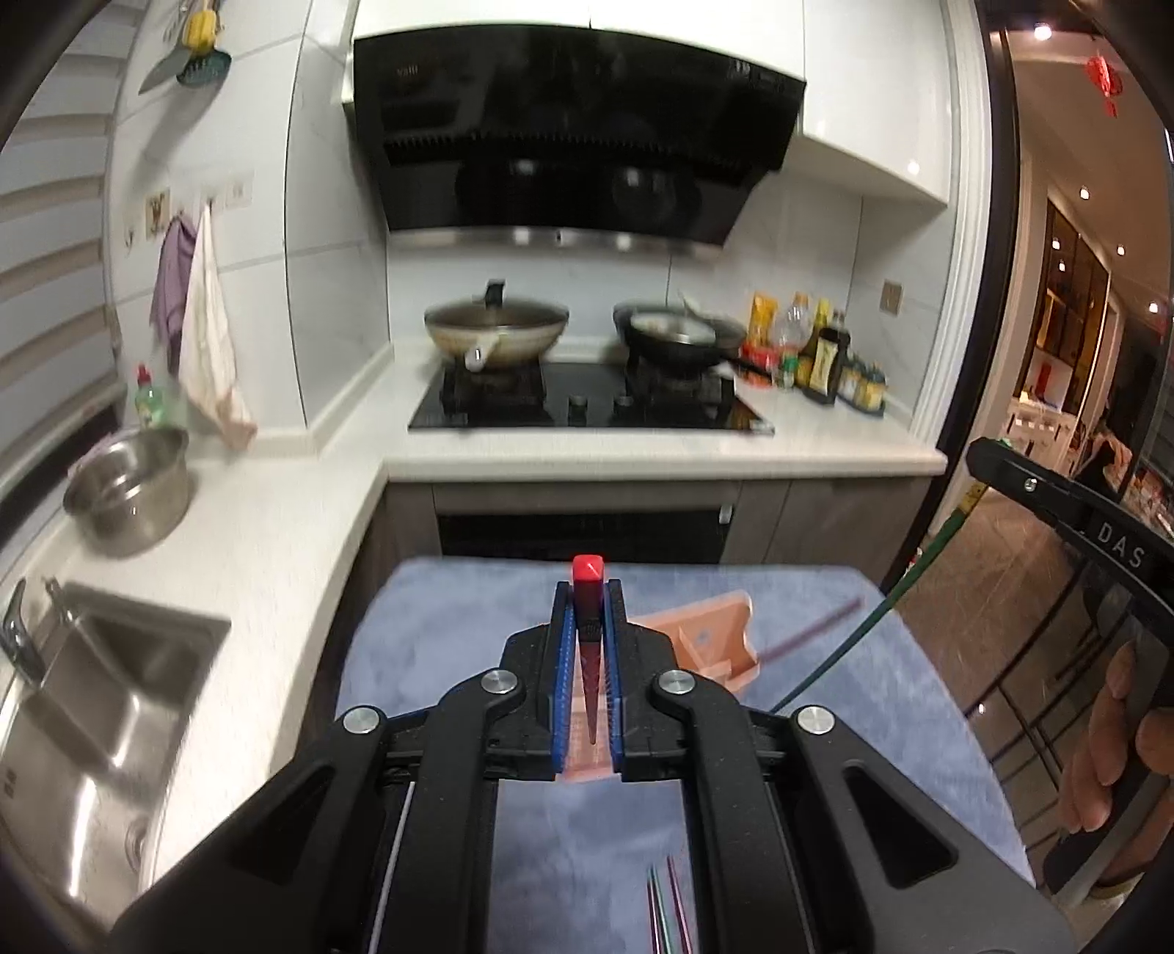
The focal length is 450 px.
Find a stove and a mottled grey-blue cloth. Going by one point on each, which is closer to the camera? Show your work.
Stove: pixel (467, 405), depth: about 91.0 cm
Mottled grey-blue cloth: pixel (572, 849), depth: about 28.4 cm
Depths: 28.4 < 91.0
Answer: mottled grey-blue cloth
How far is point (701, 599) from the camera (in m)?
0.563
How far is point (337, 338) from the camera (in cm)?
79.2
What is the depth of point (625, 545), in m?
0.913
